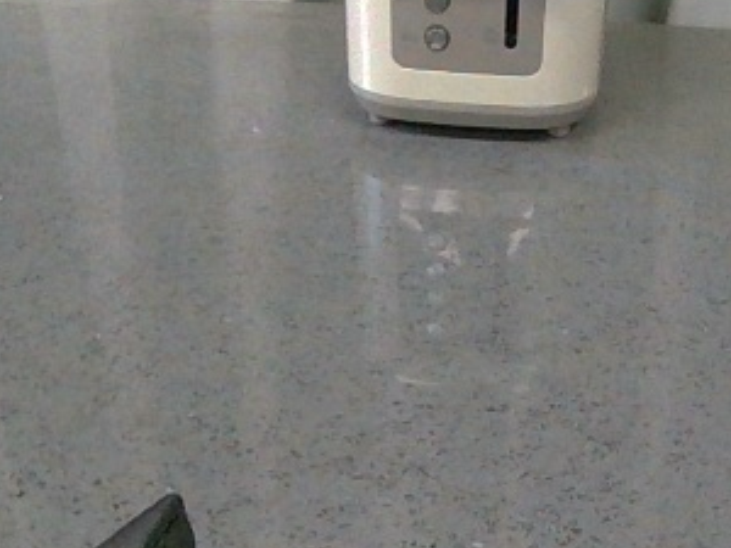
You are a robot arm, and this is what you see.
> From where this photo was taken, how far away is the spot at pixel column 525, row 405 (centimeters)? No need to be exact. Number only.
36
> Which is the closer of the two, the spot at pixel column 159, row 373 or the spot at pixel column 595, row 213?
spot at pixel column 159, row 373
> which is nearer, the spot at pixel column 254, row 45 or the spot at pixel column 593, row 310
spot at pixel column 593, row 310
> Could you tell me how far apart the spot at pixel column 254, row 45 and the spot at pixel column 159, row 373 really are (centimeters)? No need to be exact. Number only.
44
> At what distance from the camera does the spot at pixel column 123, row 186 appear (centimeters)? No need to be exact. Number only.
54
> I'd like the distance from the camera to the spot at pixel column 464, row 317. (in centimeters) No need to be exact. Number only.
41
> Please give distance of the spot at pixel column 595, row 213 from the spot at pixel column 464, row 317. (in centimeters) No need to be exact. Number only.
13
